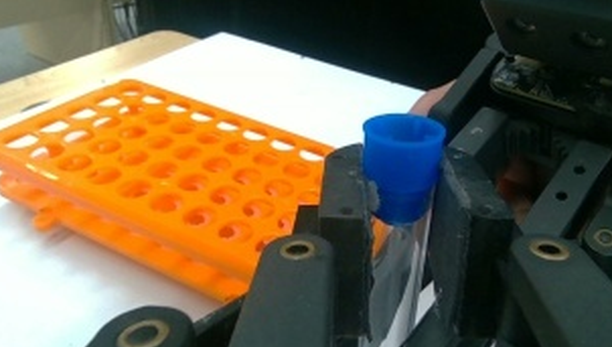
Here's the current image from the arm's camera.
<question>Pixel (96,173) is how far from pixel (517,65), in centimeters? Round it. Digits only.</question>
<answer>23</answer>
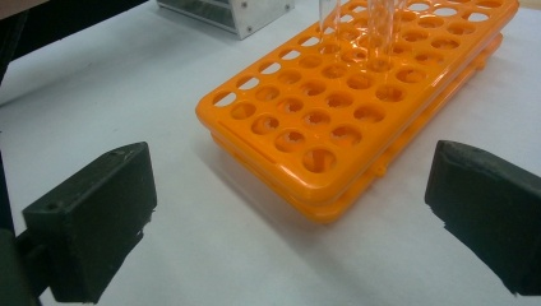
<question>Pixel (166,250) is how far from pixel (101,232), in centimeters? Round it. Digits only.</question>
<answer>13</answer>
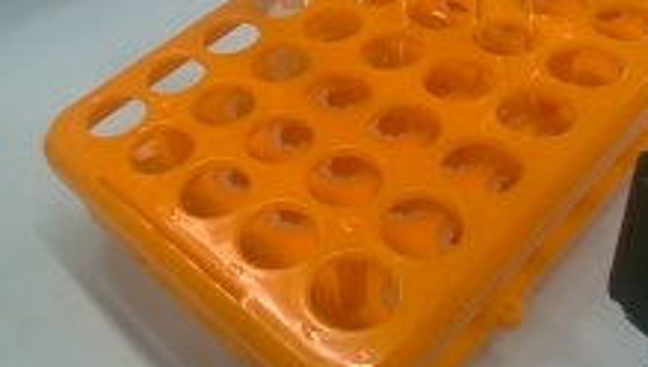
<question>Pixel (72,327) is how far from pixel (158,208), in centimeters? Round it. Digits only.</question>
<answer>6</answer>
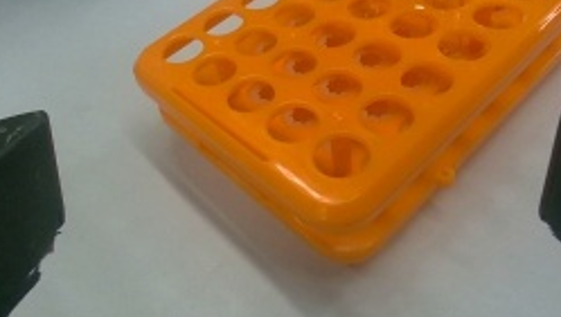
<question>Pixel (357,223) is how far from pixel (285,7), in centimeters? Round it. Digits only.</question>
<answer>11</answer>
